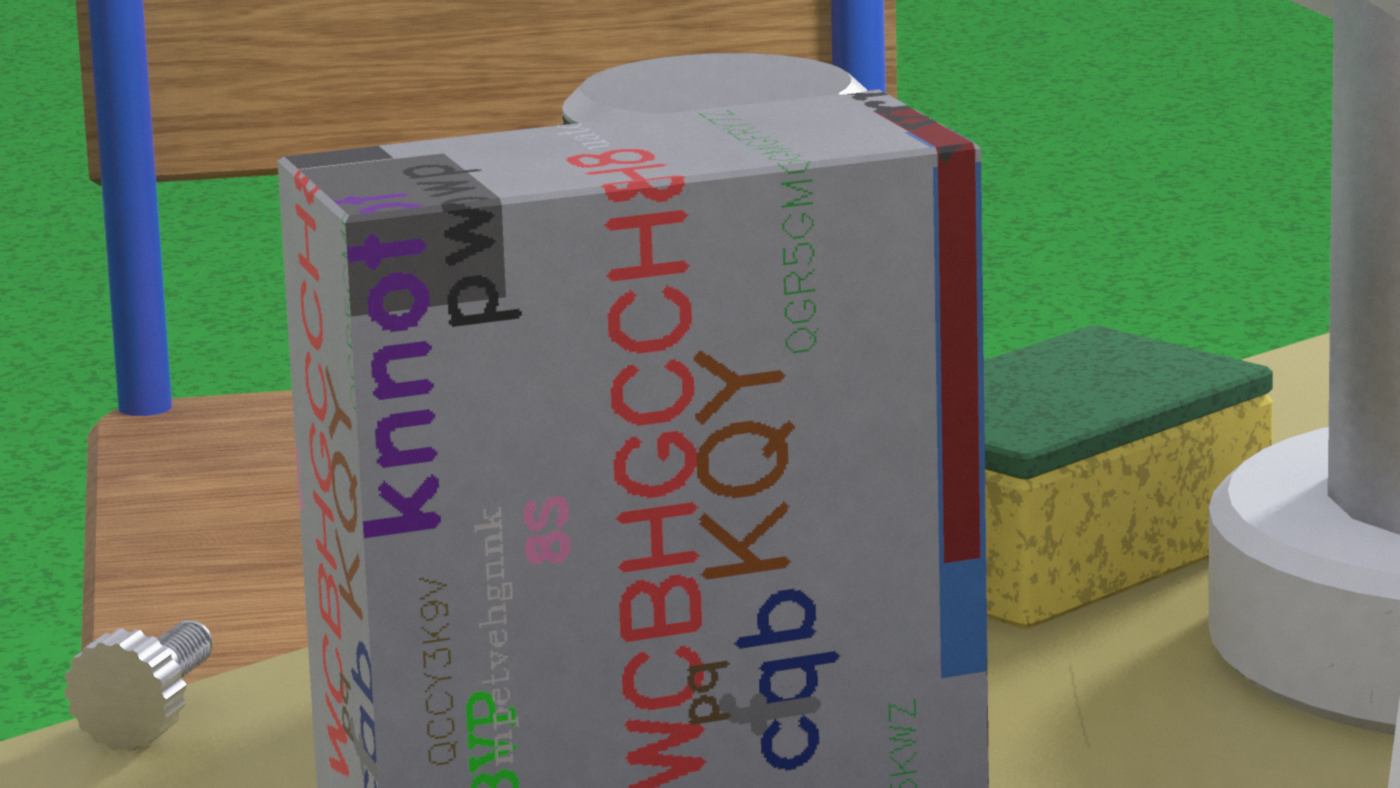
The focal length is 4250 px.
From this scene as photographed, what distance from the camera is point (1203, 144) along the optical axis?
4.571 m

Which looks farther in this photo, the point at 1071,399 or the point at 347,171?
the point at 1071,399

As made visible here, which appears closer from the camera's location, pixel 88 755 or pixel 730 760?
pixel 730 760

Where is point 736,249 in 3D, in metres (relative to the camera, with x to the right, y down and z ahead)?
(0.005, -0.020, 0.598)

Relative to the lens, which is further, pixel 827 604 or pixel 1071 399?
pixel 1071 399

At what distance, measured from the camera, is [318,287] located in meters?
0.597

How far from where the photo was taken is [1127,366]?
97.8 centimetres

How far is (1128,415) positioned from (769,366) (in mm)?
350

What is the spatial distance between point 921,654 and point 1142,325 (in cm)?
332.3

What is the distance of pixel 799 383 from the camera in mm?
606

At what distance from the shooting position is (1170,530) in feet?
3.143

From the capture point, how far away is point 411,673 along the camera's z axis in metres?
0.599

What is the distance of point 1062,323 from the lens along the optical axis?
393.9 centimetres

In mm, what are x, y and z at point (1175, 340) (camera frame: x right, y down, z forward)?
(433, -49, 3876)

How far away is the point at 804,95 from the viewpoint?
0.895m

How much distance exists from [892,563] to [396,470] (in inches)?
3.05

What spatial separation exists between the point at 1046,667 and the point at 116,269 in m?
1.334
